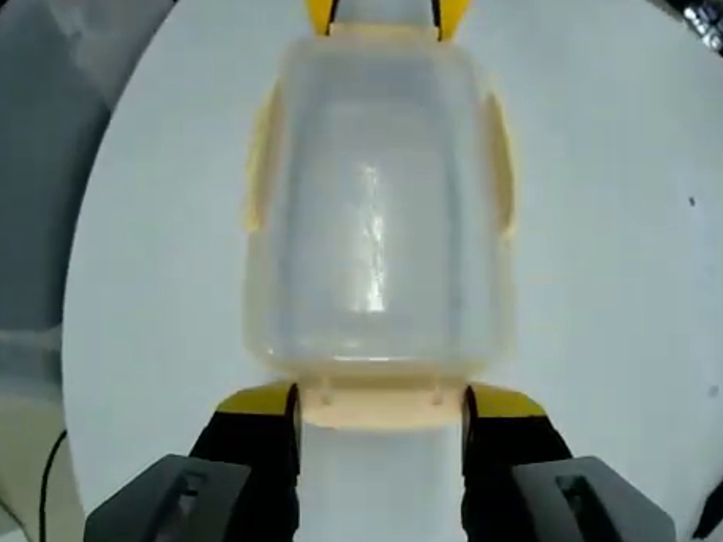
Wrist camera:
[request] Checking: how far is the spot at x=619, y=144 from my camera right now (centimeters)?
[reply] 22.4
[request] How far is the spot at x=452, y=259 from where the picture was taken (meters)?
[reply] 0.195
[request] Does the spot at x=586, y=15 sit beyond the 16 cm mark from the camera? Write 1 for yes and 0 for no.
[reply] 1
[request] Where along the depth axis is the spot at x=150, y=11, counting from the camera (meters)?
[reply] 0.230
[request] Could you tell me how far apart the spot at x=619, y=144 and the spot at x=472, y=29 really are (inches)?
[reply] 7.0
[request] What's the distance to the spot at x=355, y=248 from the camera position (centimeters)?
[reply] 19.9
